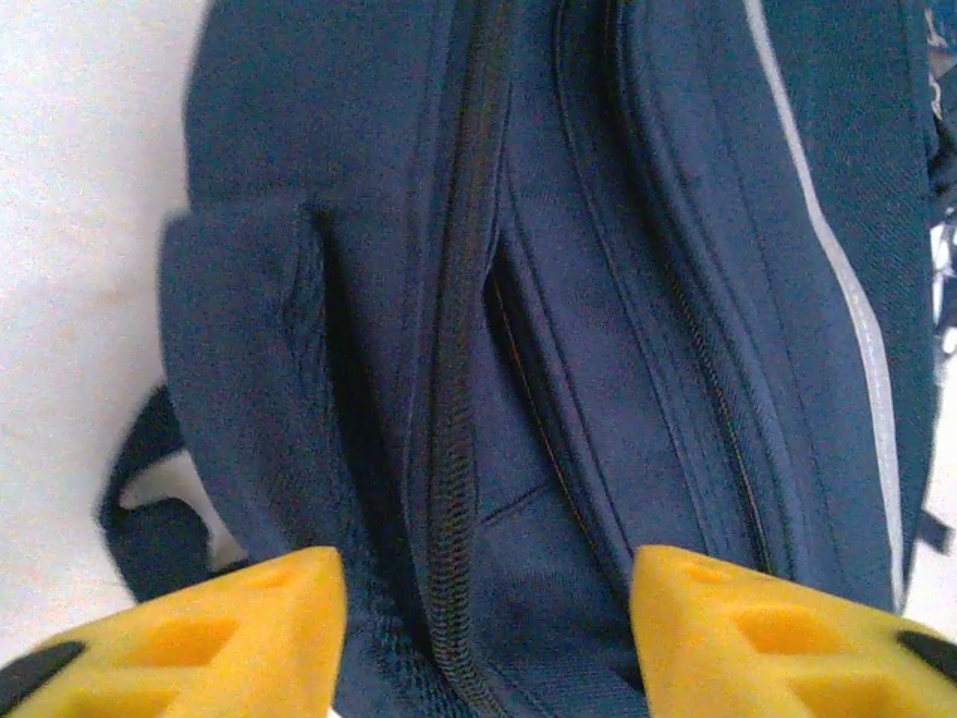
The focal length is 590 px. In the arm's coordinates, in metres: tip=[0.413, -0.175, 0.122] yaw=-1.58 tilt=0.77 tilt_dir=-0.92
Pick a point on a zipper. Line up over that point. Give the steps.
Zipper: pixel (450, 524)
Spot straight below the gripper: (436, 551)
Error right in the image ≈ 0.003 m
Error up in the image ≈ 0.005 m
Image right, in the arm's axes = (cos(yaw), sin(yaw)) = (cos(-1.58), sin(-1.58)) = (-0.009, -1.000)
Image up, in the arm's axes = (-sin(yaw), cos(yaw)) = (1.000, -0.009)
Move = error right × image right + error up × image up = 0.003 × (-0.009, -1.000) + 0.005 × (1.000, -0.009) = (0.005, -0.003) m
New position = tip + move = (0.413, -0.175) + (0.005, -0.003) = (0.418, -0.178) m
Distance to move = √(0.005² + (-0.003)²) = 0.006 m
Lined up already (within 0.02 m)? 0.006 < 0.02, so yes
